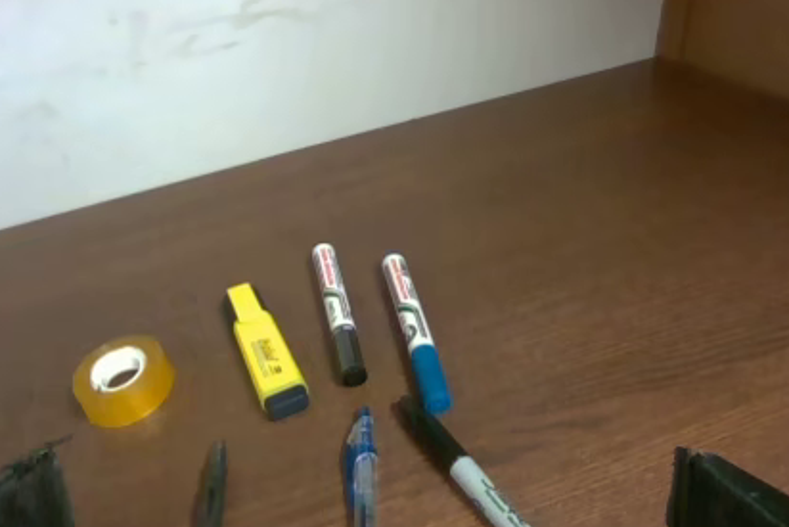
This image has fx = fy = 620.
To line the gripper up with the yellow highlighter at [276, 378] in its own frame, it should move 5.5 cm left and 13.0 cm down.
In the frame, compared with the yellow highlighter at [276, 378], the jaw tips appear lower.
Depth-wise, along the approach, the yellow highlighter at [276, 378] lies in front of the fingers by 20.7 cm.
